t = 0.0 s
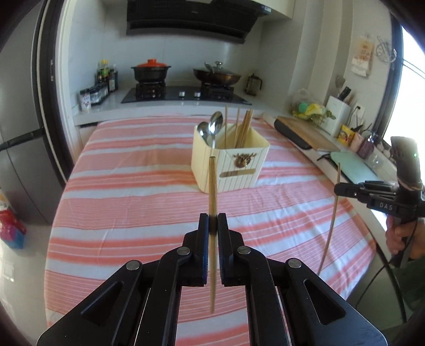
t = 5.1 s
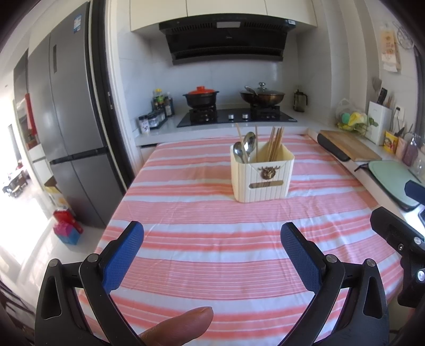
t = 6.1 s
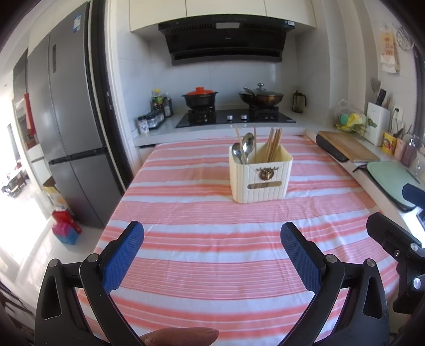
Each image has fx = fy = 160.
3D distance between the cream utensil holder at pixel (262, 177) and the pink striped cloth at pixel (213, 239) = 194 millimeters.
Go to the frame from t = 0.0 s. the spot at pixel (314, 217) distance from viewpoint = 375 millimeters.
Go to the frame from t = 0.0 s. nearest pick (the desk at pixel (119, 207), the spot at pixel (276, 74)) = The desk at pixel (119, 207).
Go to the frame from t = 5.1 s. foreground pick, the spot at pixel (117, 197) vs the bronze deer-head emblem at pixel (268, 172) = The bronze deer-head emblem at pixel (268, 172).
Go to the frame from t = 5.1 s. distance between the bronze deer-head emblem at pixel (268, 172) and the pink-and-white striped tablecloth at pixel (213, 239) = 211 millimeters.
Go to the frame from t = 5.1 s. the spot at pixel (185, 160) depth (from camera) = 689 millimeters.
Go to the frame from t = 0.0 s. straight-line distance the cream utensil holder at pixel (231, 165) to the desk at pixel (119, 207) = 264 millimeters.
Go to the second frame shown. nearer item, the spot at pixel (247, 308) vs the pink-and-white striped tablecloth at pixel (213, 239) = The spot at pixel (247, 308).
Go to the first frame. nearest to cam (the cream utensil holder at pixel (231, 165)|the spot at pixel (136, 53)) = The cream utensil holder at pixel (231, 165).
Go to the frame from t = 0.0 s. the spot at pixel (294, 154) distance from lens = 633 millimeters.
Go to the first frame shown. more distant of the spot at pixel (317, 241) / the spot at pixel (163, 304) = The spot at pixel (317, 241).
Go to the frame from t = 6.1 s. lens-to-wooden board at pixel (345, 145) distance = 556 millimeters.
